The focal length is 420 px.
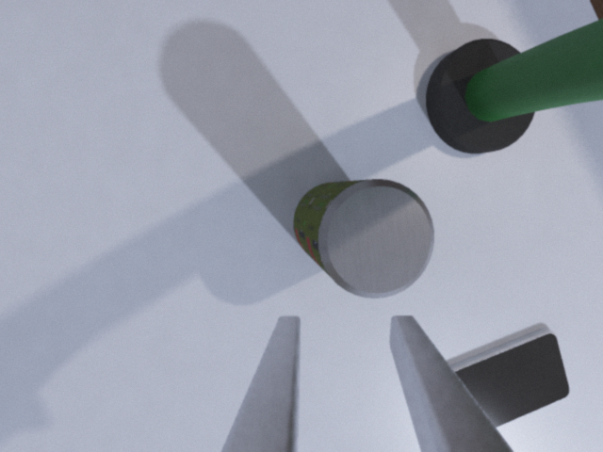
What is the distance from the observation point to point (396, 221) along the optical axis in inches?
8.85

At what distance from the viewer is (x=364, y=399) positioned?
363 mm

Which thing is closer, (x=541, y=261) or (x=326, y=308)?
(x=326, y=308)

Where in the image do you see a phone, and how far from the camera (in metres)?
(516, 377), 0.372 metres

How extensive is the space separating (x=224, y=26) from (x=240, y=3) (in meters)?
0.022

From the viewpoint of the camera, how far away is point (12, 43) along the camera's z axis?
0.302 metres

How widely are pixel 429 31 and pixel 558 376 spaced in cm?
32.6

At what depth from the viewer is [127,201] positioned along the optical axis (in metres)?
0.322

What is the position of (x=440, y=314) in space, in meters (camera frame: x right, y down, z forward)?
(0.122, 0.078, 0.366)

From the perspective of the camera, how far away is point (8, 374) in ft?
1.053

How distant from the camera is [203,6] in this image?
0.317 metres

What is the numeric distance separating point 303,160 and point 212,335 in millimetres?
159

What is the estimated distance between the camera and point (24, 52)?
0.303m

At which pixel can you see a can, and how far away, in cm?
(366, 234), 22.3 cm

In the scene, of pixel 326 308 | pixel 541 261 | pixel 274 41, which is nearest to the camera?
pixel 274 41

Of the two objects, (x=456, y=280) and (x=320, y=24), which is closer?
(x=320, y=24)

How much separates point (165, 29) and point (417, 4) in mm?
201

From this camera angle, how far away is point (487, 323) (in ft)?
1.222

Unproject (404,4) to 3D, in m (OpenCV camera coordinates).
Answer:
(0.084, -0.179, 0.337)
